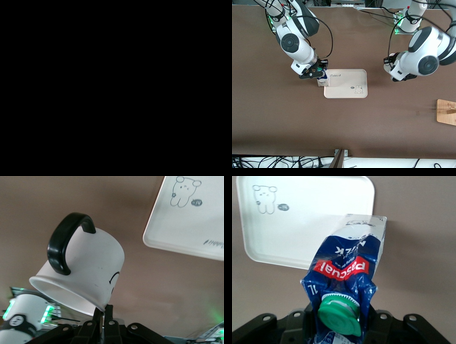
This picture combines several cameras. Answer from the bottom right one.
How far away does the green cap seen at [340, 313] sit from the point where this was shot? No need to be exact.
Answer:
Depth: 4 inches.
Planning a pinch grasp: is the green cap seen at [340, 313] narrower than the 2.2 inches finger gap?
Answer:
yes
